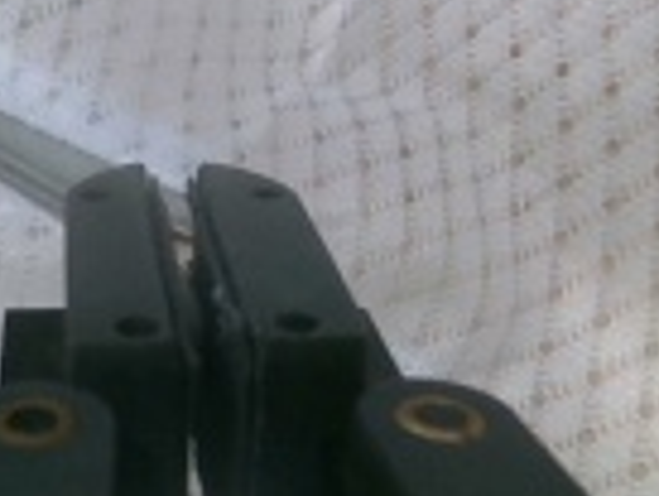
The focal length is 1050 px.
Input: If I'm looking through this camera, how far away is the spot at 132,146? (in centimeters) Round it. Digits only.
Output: 14
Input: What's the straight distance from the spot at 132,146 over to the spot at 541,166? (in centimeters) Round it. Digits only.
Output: 6
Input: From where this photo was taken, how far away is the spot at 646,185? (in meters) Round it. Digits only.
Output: 0.15
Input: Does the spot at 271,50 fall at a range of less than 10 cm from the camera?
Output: no
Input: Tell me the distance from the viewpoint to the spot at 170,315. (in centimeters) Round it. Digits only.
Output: 8
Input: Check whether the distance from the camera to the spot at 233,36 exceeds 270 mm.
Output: no
